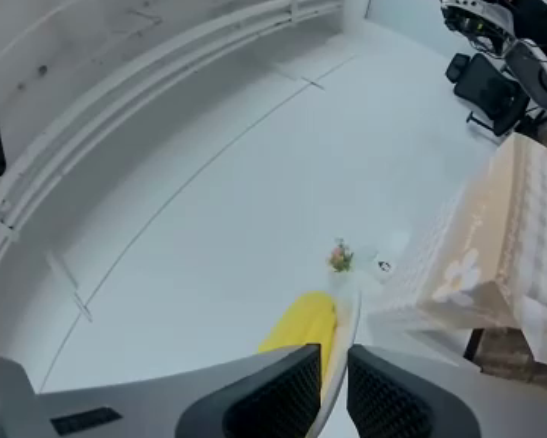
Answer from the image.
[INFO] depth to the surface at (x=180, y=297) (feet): 4
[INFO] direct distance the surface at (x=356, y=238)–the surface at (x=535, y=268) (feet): 3
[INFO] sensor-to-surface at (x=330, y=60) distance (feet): 7
